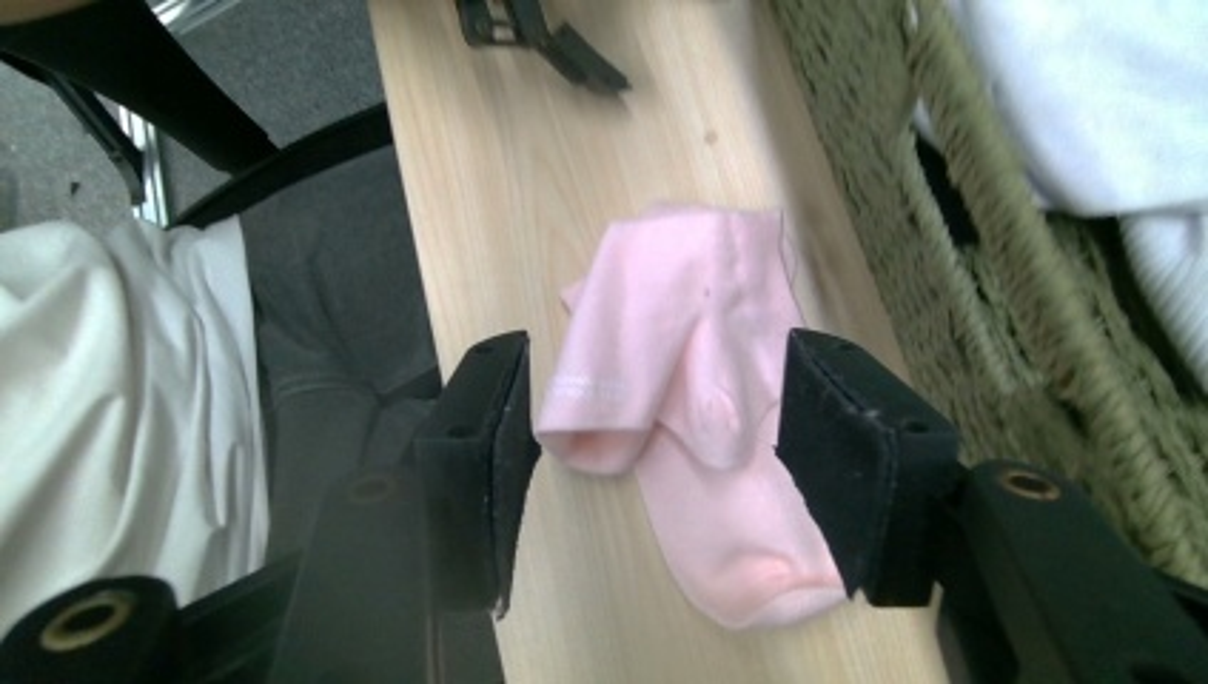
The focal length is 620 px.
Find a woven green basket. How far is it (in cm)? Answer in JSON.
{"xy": [1032, 363], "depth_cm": 14.2}
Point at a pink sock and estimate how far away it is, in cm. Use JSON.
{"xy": [659, 408], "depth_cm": 26.2}
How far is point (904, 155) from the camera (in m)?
0.18
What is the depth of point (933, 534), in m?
0.07
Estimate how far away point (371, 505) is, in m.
0.07
